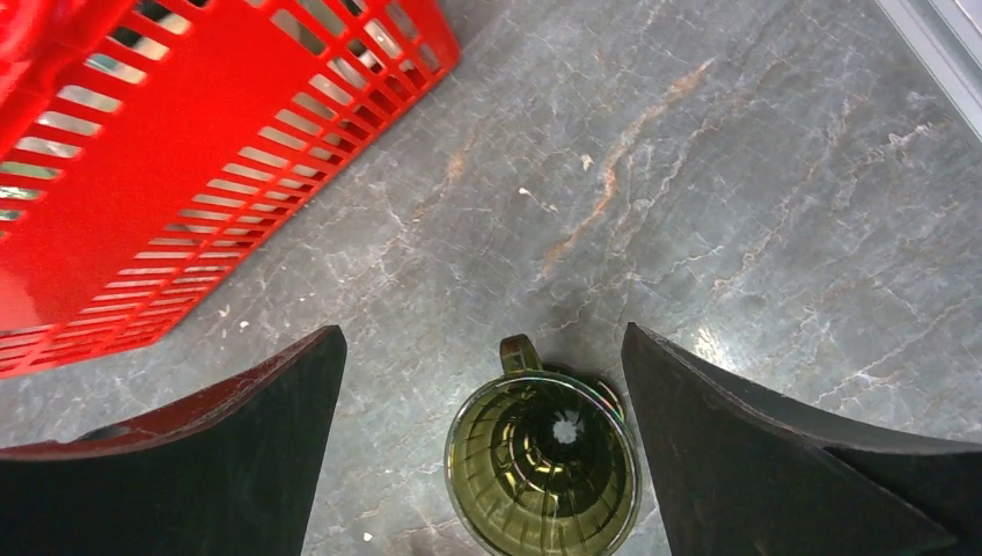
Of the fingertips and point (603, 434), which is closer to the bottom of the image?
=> Point (603, 434).
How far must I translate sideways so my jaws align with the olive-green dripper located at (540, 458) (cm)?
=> Right 4 cm.
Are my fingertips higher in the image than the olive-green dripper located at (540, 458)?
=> Yes.
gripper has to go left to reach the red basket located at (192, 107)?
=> Yes.
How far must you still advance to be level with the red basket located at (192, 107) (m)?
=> 0.14 m.
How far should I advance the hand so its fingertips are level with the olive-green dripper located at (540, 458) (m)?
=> 0.03 m.
